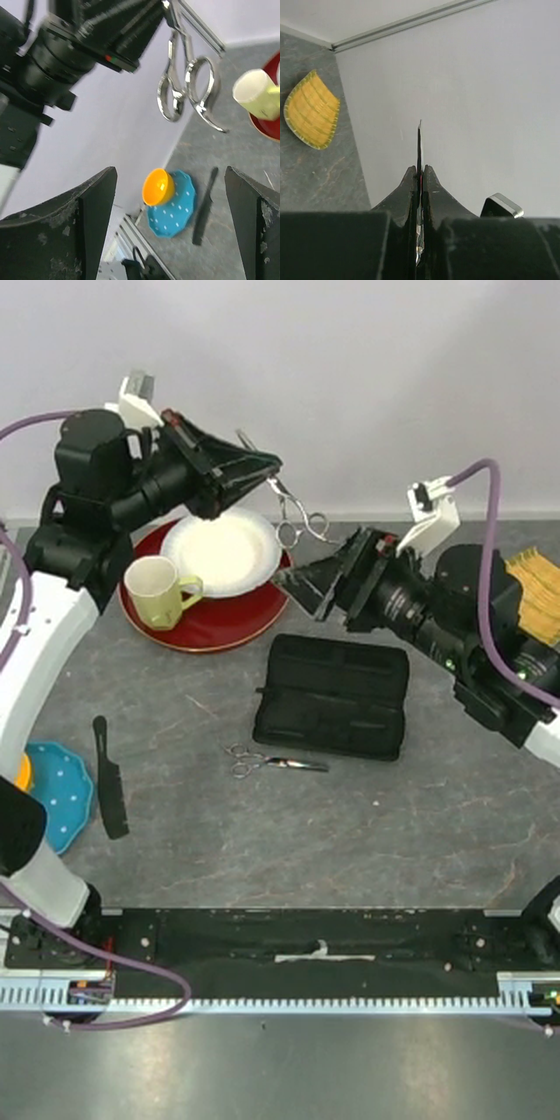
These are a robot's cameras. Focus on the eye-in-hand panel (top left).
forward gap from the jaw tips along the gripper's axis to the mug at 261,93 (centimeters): 29.6
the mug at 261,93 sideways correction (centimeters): right by 18.5
